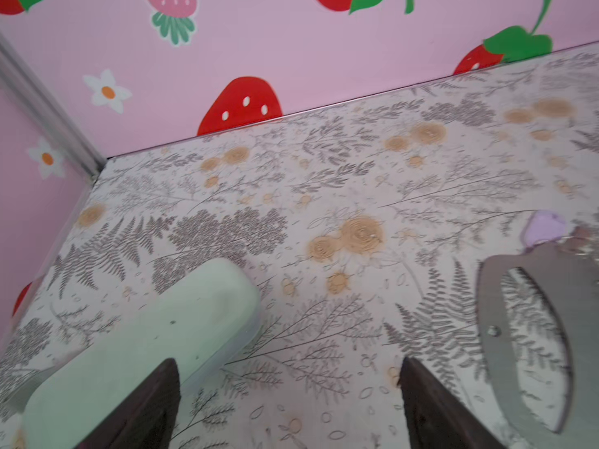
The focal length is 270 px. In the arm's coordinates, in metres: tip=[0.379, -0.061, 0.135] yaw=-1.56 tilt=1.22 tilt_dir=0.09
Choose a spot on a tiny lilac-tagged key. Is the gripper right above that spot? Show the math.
Tiny lilac-tagged key: pixel (546, 227)
Going straight down, the gripper lands at: (329, 430)
Offset right in the image ≈ 0.208 m
Offset up in the image ≈ 0.129 m
Image right, in the arm's axes = (cos(yaw), sin(yaw)) = (cos(-1.56), sin(-1.56)) = (0.011, -1.000)
Image up, in the arm's axes = (-sin(yaw), cos(yaw)) = (1.000, 0.011)
Move = offset right · image right + offset up · image up = 0.208 · (0.011, -1.000) + 0.129 · (1.000, 0.011) = (0.131, -0.207) m
Goal = tip + move = (0.379, -0.061) + (0.131, -0.207) = (0.510, -0.268) m
Length of the move = √(0.131² + (-0.207)²) = 0.245 m
Lined up (within 0.02 m)? 0.245 ≥ 0.02, so no
